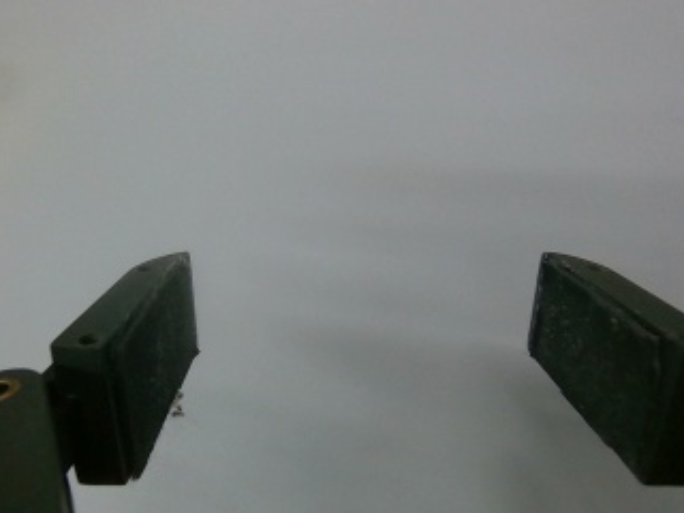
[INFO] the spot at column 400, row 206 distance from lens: 14.8 cm
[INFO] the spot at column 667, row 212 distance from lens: 12.6 cm
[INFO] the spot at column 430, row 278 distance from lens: 13.3 cm
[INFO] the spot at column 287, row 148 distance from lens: 17.2 cm
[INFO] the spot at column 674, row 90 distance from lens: 14.5 cm
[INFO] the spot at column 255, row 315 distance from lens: 13.9 cm
